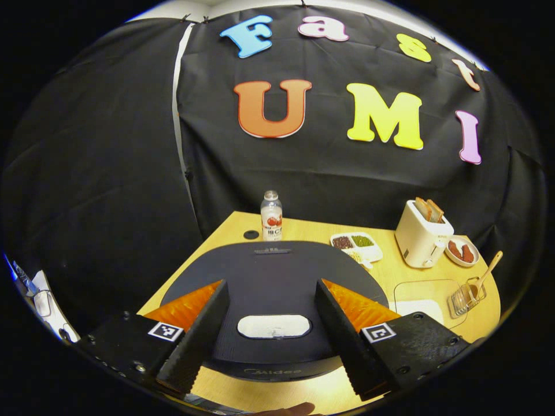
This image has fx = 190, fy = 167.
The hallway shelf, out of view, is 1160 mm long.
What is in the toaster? Slices of bread
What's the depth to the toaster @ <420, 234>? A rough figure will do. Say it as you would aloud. Three hundred eighty-nine millimetres.
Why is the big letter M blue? The big letter M is yellow, not blue.
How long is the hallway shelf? The hallway shelf is 1160 mm long.
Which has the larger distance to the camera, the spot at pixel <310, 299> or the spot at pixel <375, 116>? The spot at pixel <375, 116>.
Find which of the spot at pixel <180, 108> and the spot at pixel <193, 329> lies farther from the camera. The spot at pixel <180, 108>.
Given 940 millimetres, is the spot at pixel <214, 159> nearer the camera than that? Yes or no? Yes.
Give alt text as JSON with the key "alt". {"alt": "Gripper view of a table with a black appliance, a bottle and a toaster, in front of a black curtain with colorful letters"}
